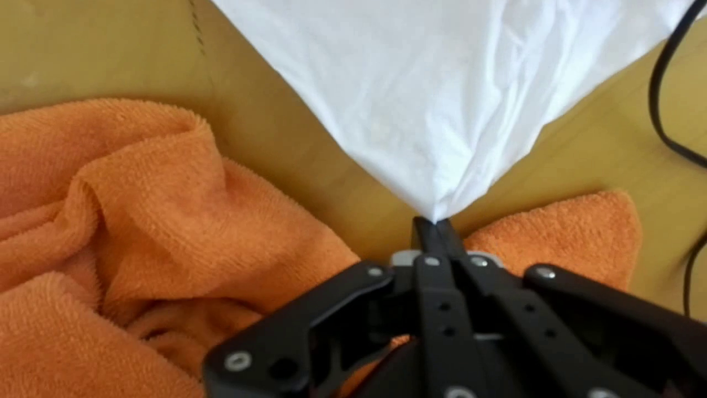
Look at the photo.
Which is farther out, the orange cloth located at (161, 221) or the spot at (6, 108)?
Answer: The spot at (6, 108) is more distant.
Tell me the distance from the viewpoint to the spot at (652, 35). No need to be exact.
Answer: That's 17 cm.
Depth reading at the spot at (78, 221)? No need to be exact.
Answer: 17 cm, roughly.
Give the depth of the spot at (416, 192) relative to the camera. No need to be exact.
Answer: Around 16 cm.
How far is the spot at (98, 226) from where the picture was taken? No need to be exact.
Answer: 17 cm.
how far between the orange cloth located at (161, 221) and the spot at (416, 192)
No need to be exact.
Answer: It's about 10 cm.
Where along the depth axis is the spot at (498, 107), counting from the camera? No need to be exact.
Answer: Depth: 17 cm.
